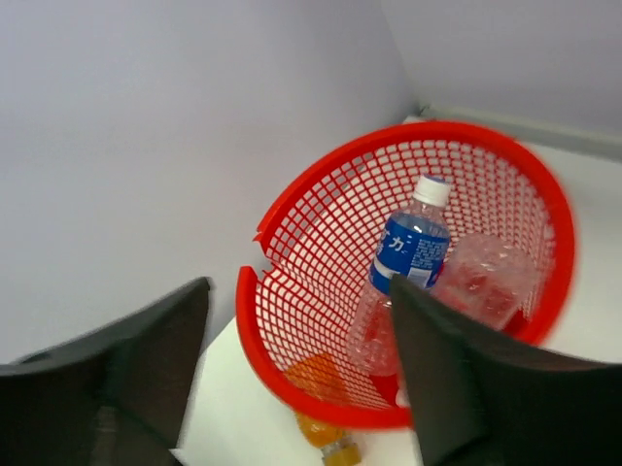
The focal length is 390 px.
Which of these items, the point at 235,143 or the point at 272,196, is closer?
the point at 235,143

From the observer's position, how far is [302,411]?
0.784 ft

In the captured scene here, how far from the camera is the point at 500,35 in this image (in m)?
0.481

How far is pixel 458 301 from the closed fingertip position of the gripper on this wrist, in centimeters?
19.6

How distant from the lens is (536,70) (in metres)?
0.483

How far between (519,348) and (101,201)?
48.9 centimetres

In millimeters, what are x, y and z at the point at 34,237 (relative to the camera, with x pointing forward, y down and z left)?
(435, 2, 319)

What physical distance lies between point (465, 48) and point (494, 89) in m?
0.075

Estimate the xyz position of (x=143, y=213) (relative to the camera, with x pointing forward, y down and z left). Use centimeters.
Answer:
(49.6, -3.0, 22.0)

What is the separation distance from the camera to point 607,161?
1.497ft

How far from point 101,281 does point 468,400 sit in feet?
1.721

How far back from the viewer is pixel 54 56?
0.383m

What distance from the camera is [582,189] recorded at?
452mm

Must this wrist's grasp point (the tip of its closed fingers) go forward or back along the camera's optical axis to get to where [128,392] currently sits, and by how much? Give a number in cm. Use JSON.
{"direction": "back", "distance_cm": 6.5}

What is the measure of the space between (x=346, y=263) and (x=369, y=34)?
1.256 feet

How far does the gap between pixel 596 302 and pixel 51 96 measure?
59.3 cm

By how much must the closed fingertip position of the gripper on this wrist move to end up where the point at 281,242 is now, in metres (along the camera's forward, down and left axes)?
(0.211, -0.013, 0.024)

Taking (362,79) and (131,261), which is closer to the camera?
(131,261)

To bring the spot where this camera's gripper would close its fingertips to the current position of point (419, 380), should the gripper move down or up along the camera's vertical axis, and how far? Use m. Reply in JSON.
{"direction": "down", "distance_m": 0.023}

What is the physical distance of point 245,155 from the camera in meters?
0.548

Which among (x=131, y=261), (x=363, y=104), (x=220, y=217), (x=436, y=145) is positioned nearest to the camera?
(x=436, y=145)

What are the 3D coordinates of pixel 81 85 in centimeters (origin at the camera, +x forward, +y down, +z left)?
(40.5, -16.0, 24.7)

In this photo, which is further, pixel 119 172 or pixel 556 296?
pixel 119 172

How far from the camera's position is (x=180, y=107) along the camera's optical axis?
1.548ft

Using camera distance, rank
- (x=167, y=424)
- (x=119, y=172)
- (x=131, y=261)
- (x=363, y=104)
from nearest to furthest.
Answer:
(x=167, y=424) < (x=119, y=172) < (x=131, y=261) < (x=363, y=104)

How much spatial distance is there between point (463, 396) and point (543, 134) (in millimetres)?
563

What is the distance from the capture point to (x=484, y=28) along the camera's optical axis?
1.603 ft
